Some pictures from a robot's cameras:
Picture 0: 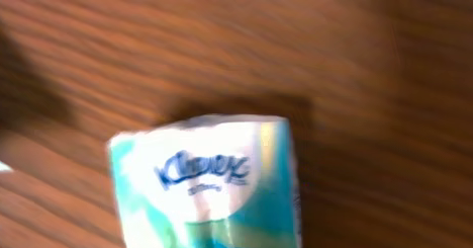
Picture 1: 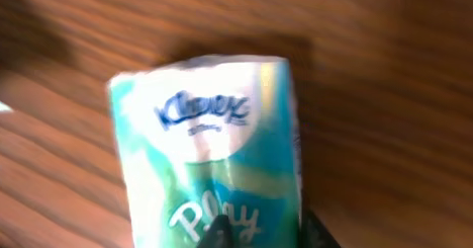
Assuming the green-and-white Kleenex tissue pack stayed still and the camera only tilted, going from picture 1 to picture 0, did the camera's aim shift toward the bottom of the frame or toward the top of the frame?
Toward the top of the frame
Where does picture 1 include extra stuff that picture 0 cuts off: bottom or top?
Bottom
